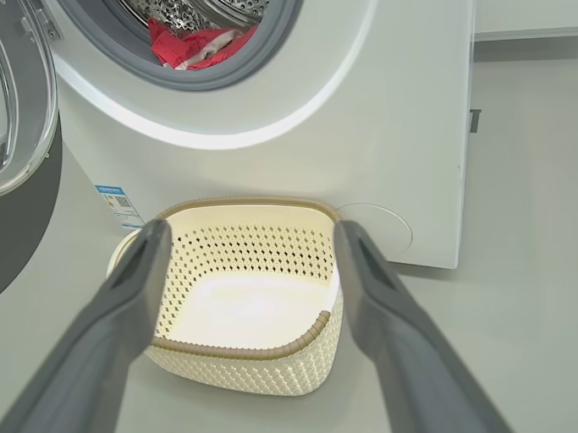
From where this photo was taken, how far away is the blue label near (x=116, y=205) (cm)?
about 64.0 cm
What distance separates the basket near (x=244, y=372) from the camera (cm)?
about 38.9 cm
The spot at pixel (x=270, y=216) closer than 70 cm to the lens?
yes
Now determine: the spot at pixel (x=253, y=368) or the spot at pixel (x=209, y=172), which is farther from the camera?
the spot at pixel (x=209, y=172)
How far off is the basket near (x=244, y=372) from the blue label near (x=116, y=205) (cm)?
about 37.9 cm
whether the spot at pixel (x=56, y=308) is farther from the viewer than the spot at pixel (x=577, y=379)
yes
